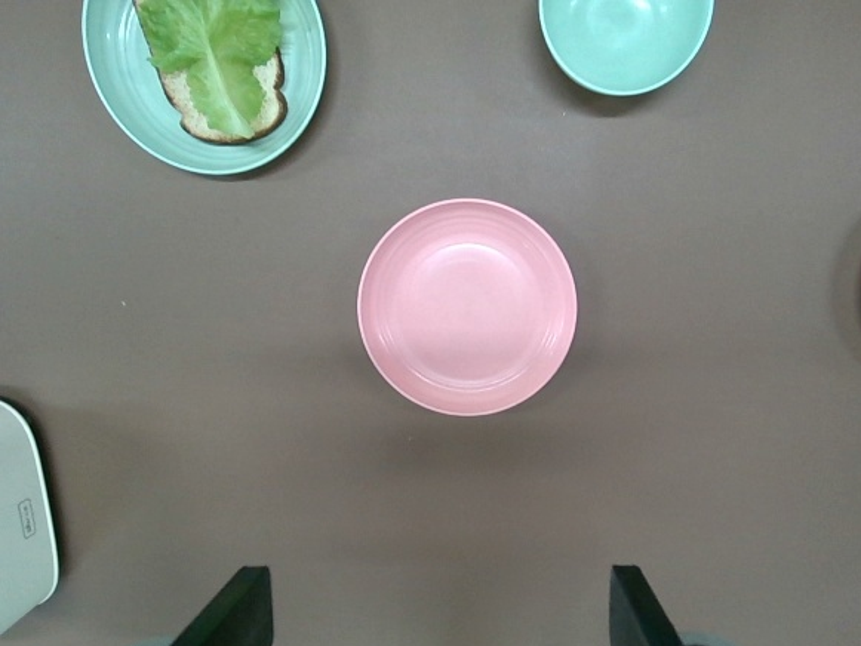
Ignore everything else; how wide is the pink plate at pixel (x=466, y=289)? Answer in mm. 196 mm
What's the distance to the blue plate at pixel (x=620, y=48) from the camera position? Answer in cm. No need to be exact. 48 cm
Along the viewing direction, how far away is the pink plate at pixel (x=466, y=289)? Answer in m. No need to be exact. 0.54 m
